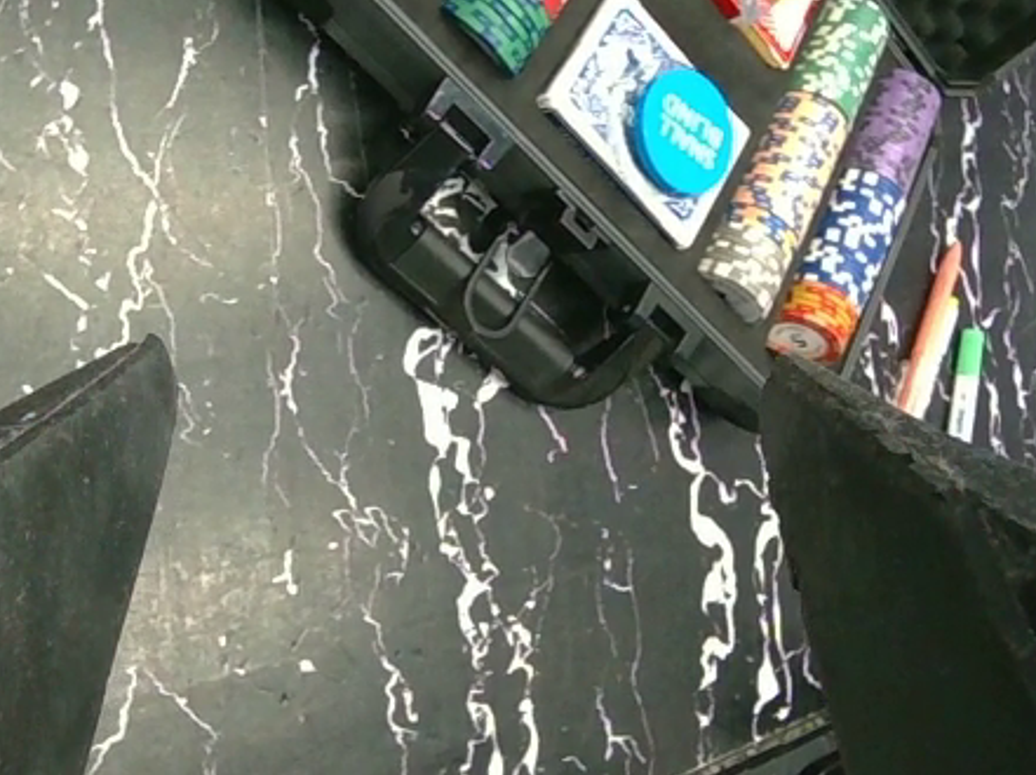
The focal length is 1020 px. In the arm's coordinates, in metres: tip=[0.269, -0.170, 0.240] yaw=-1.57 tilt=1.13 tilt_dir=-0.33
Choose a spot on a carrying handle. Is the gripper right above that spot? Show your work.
Carrying handle: pixel (557, 376)
Spot straight below the gripper: (74, 381)
Offset right in the image ≈ 0.186 m
Offset up in the image ≈ 0.005 m
Image right, in the arm's axes = (cos(yaw), sin(yaw)) = (cos(-1.57), sin(-1.57)) = (0.001, -1.000)
Image up, in the arm's axes = (-sin(yaw), cos(yaw)) = (1.000, 0.001)
Move = offset right · image right + offset up · image up = 0.186 · (0.001, -1.000) + 0.005 · (1.000, 0.001) = (0.005, -0.186) m
Goal = tip + move = (0.269, -0.170) + (0.005, -0.186) = (0.274, -0.356) m
Length of the move = √(0.005² + (-0.186)²) = 0.186 m
Lined up (within 0.02 m)? 0.186 ≥ 0.02, so no
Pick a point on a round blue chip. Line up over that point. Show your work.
Round blue chip: pixel (682, 139)
Spot straight below the gripper: (74, 381)
Offset right in the image ≈ 0.202 m
Offset up in the image ≈ 0.096 m
Image right, in the arm's axes = (cos(yaw), sin(yaw)) = (cos(-1.57), sin(-1.57)) = (0.001, -1.000)
Image up, in the arm's axes = (-sin(yaw), cos(yaw)) = (1.000, 0.001)
Move = offset right · image right + offset up · image up = 0.202 · (0.001, -1.000) + 0.096 · (1.000, 0.001) = (0.096, -0.202) m
Goal = tip + move = (0.269, -0.170) + (0.096, -0.202) = (0.365, -0.372) m
Length of the move = √(0.096² + (-0.202)²) = 0.224 m
Already lined up (within 0.02 m)? 0.224 ≥ 0.02, so no
